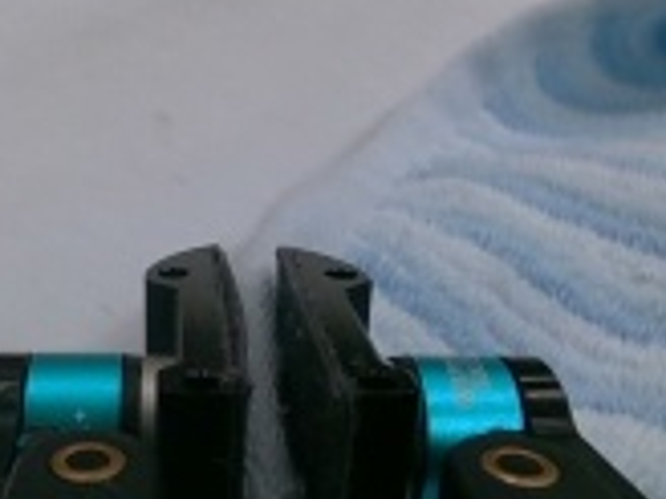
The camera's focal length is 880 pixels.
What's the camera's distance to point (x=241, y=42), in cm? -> 21.4 cm
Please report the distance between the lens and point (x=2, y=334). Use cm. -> 15.0 cm
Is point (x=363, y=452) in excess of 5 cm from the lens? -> yes
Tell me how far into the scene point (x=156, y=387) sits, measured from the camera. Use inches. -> 3.4 in
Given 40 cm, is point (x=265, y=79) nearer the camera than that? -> yes
